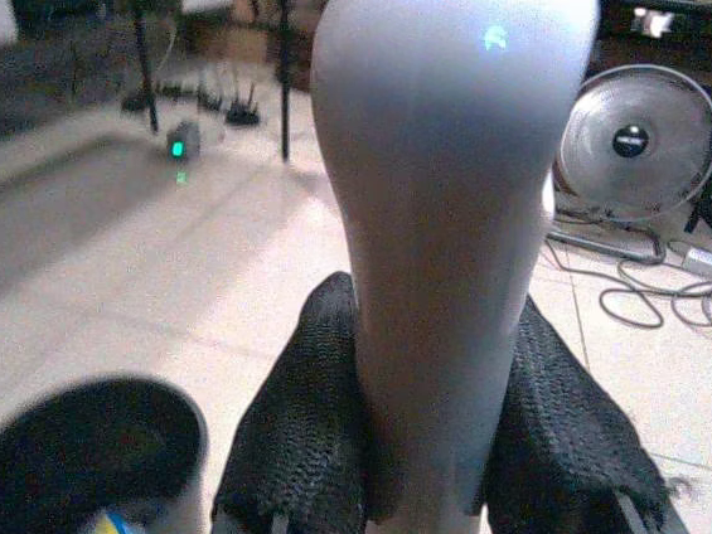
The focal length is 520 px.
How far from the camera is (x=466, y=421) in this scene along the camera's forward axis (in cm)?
6.0

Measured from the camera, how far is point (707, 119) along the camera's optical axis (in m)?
1.218

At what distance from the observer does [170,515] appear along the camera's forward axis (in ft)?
1.652

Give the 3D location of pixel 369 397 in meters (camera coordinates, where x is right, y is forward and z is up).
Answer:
(0.002, 0.062, -0.016)

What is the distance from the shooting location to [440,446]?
6.1 cm

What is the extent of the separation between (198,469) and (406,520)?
1.731 ft

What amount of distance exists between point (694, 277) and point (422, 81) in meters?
1.506

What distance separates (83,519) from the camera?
65.0 cm

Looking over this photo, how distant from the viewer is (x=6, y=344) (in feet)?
3.110

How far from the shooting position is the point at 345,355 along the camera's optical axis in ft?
0.214

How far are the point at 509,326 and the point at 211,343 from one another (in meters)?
0.982

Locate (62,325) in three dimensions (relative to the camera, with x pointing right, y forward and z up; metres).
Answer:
(-0.558, 0.996, -0.112)

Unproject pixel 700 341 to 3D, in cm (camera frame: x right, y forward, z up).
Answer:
(73.9, 108.3, -16.1)

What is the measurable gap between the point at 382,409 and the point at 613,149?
55.92 inches

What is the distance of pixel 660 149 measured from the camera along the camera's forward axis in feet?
4.113

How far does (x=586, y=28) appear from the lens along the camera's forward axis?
5.9 centimetres

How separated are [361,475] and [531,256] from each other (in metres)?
0.031

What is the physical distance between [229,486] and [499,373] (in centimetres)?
3.2
